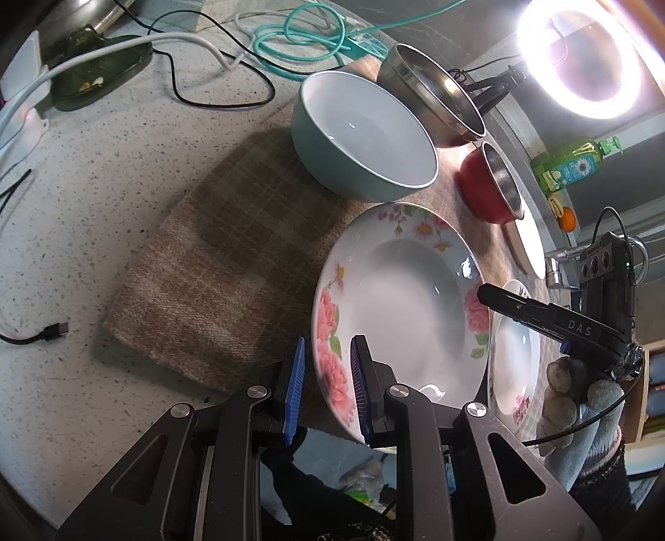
Looking through the camera, the red bowl at pixel (491, 183) is about 23.0 cm away.
From where the picture was taken, the plain white plate at pixel (530, 241) is about 38.5 cm away.
The estimated depth of the rose-patterned deep plate at pixel (398, 300) from the camera is 19.0 cm.
Of the plaid cloth at pixel (216, 283) and the pale green bowl at pixel (361, 133), the lower depth value goes to the plaid cloth.
Going straight from the plain white plate at pixel (530, 241) to the pale green bowl at pixel (361, 133) covers 43.1 cm.
The range from the camera to the steel bowl at pixel (432, 96) is 17.6 cm.
